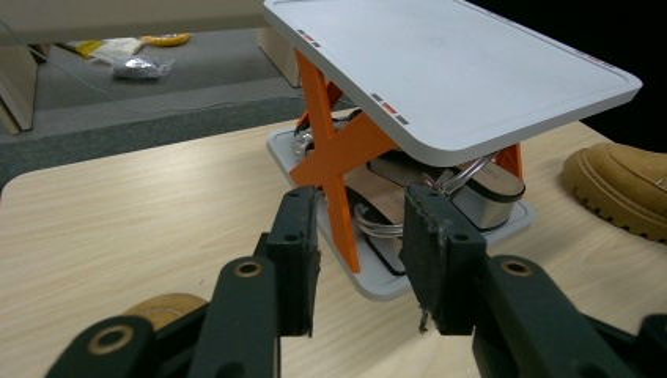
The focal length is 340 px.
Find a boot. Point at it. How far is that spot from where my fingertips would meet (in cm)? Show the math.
Where the fingertips would meet: pixel (362, 211), depth ≈ 11.4 cm
Boot: pixel (614, 174), depth ≈ 39.3 cm
Ahead = object depth − fingertip depth = 39.3 − 11.4 = 27.9 cm
Right of the fingertips ≈ 31.7 cm
Down from the fingertips ≈ -2.5 cm
Straight-line distance = √(ahead² + right² + down²) = √(27.9² + 31.7² + (-2.5)²) = 42.3 cm
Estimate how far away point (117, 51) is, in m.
1.806
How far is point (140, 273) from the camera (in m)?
0.296
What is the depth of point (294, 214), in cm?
8.8
